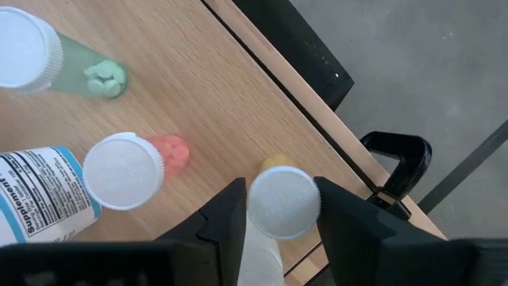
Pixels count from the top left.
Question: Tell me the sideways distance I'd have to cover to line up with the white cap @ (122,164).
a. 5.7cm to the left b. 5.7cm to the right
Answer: a

